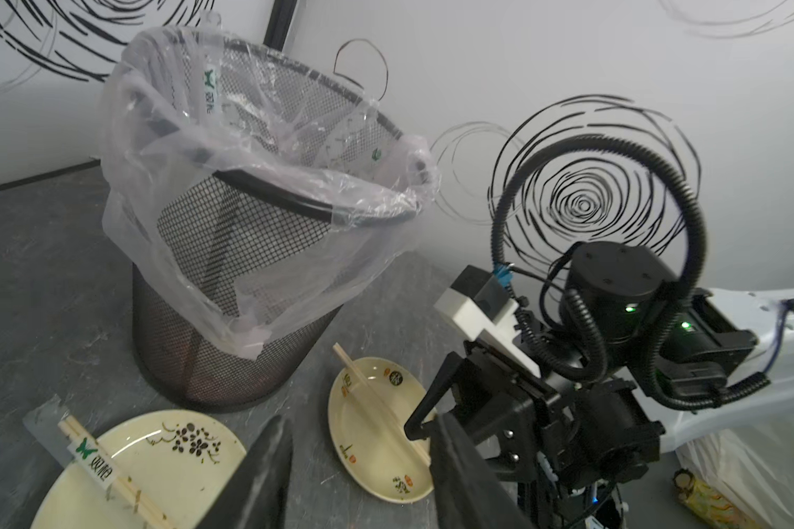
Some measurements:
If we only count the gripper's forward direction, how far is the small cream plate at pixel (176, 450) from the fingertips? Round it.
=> about 5 in
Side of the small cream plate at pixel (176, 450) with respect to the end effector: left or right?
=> left
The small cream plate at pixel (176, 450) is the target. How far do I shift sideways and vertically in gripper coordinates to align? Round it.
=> left 6 in, then down 9 in
